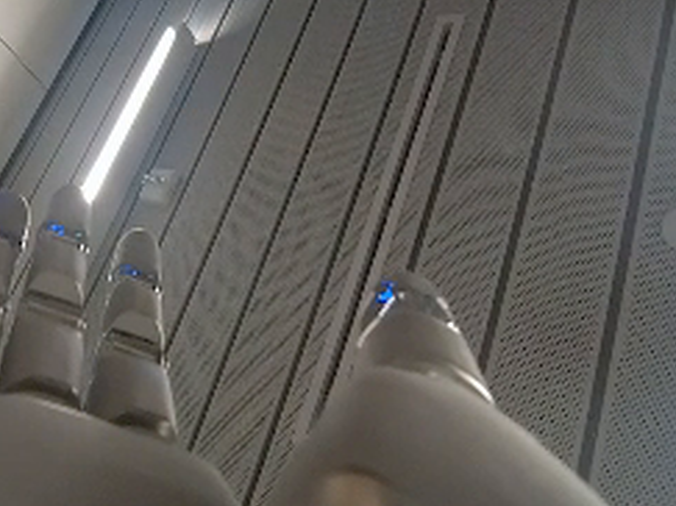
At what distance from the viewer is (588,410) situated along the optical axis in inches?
51.76

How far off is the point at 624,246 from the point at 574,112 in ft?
1.139

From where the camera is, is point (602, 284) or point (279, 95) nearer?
point (602, 284)

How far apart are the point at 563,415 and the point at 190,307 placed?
3.017 feet

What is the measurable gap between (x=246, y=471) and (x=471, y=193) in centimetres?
81.0

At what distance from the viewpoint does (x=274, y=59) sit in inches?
83.31

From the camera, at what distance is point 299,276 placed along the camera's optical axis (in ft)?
5.439

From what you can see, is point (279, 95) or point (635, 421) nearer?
point (635, 421)

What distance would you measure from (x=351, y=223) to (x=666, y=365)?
69.7cm

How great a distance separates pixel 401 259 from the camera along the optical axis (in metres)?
1.588

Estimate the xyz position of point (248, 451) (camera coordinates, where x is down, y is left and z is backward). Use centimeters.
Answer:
(43.4, 21.7, -145.8)

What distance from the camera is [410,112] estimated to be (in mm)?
1786

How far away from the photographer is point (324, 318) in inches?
61.87

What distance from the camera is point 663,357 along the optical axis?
52.20 inches

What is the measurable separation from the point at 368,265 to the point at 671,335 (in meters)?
0.587

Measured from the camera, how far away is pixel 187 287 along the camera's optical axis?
5.774ft

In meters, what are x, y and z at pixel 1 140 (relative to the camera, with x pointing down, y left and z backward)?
(-0.446, 1.413, -2.340)

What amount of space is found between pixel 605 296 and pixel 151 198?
1.281 m

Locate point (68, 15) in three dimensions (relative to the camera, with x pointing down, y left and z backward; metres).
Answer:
(-1.003, 1.209, -2.568)

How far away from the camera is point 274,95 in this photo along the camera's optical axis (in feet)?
6.646
